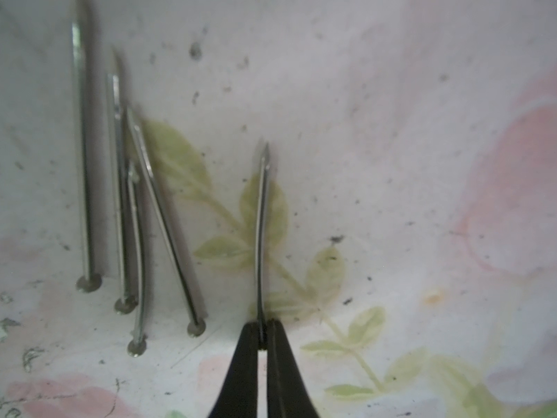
Q1. What's the range from the camera to the table at (401, 144) (cm)? Use a full sentence.
A1. The camera is separated from the table at (401, 144) by 6.4 cm.

Q2. Does the point at (501, 213) or the point at (370, 371) sit farther from the camera? Use a full sentence.
A2. Seen from the camera, of the point at (501, 213) and the point at (370, 371) the further one is the point at (370, 371).

Q3. closer one? the point at (8, 178) / the point at (485, 402)
Use a full sentence.
A3. Of the point at (8, 178) and the point at (485, 402), the camera is closer to the point at (8, 178).

Q4. So how far away from us is the point at (71, 304) in this picture (cm)? Use a full sentence.
A4. The point at (71, 304) has a depth from the camera of 8.2 cm.

